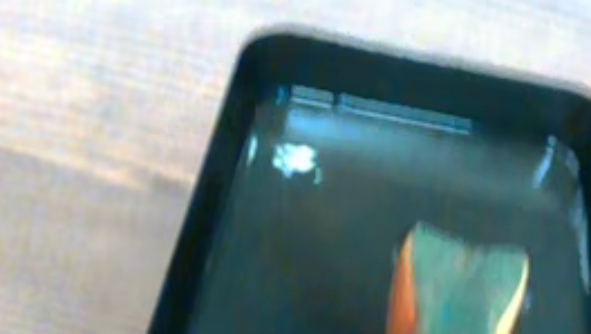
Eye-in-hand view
Q: Out of point column 113, row 243 and point column 332, row 14, which one is the farther away?
A: point column 332, row 14
Q: Out of point column 386, row 153 and point column 289, row 270, which one is the farther away?
A: point column 386, row 153
Q: Out of point column 139, row 247 and point column 522, row 25, which one is the farther away?
A: point column 522, row 25
Q: How far from the camera would you say point column 153, row 227 is?
A: 13 in
Q: What's the length of the vector from point column 139, row 247 to point column 386, row 153?
A: 5 in
Q: I want to know how far point column 332, row 14 is from point column 113, row 243.
A: 8 in
Q: How far from point column 522, row 25 is point column 153, row 227?
A: 11 in
